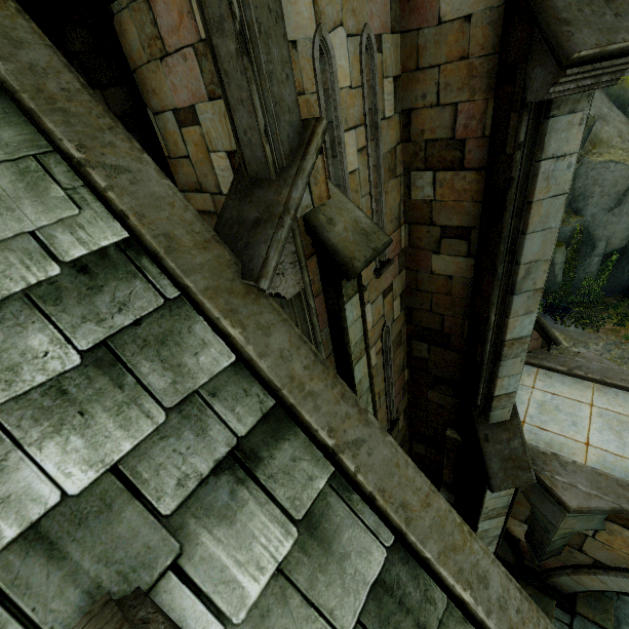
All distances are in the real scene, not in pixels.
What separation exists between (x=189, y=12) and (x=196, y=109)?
78 cm

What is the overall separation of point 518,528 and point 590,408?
12.2 ft

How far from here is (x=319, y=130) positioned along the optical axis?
305cm

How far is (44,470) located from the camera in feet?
6.47

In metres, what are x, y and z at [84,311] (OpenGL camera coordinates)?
(-1.66, 0.02, -2.38)

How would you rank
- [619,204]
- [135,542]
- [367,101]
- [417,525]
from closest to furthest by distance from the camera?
[135,542], [417,525], [367,101], [619,204]

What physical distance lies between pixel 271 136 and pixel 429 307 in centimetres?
479

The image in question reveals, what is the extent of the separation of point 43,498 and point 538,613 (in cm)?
447

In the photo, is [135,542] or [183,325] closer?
[135,542]

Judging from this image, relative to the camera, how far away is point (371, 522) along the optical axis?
9.42 ft

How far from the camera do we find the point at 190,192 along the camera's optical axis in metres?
4.48

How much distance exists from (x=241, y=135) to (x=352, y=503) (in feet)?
11.4

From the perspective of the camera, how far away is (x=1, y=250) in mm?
2274

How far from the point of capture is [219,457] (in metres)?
2.47

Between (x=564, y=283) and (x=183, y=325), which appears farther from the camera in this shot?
(x=564, y=283)

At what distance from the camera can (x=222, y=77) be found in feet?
9.41

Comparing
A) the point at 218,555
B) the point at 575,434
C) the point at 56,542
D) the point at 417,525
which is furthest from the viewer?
the point at 575,434

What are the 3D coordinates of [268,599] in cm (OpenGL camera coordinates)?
(-32, -201, -229)

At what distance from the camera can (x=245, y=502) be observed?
2.44 metres

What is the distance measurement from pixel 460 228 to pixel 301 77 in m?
3.45

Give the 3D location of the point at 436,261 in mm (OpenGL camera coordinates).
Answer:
(2232, 971, -5993)

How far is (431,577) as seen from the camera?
294 centimetres

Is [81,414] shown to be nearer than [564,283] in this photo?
Yes
